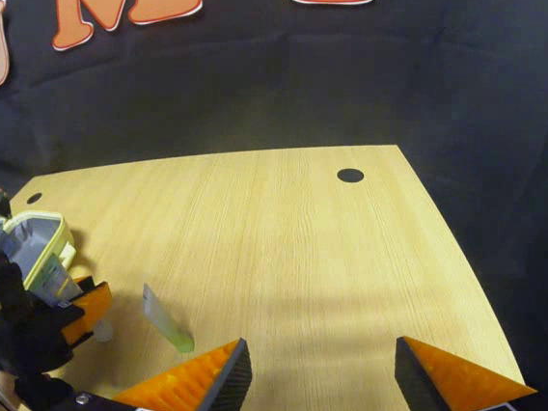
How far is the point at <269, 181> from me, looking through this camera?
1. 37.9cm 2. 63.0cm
2
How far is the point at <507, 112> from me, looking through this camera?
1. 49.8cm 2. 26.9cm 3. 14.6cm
1
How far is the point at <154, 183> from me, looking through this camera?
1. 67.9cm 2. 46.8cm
1
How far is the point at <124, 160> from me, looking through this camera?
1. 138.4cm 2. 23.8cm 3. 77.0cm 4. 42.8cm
3
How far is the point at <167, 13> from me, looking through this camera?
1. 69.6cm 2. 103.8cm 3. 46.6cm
3
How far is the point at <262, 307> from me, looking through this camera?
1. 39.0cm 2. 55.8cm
1
